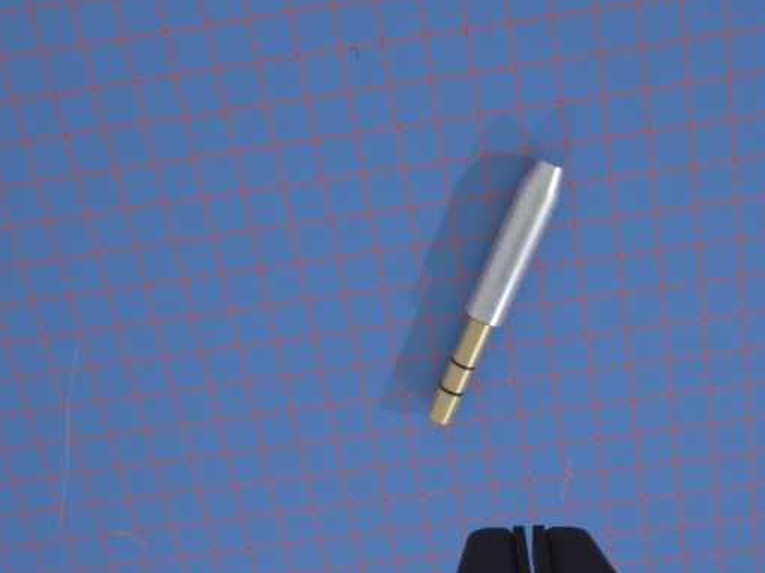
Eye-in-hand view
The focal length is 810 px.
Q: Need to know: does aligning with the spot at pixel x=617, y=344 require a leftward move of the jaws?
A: nope
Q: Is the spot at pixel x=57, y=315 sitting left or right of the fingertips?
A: Left, as far as I can tell.
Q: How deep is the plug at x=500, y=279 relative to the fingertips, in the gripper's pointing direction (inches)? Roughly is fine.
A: Still 4 inches.
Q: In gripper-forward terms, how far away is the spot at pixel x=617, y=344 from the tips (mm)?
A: 99 millimeters more.
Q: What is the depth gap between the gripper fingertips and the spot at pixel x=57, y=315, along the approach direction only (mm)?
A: Still 101 millimeters.
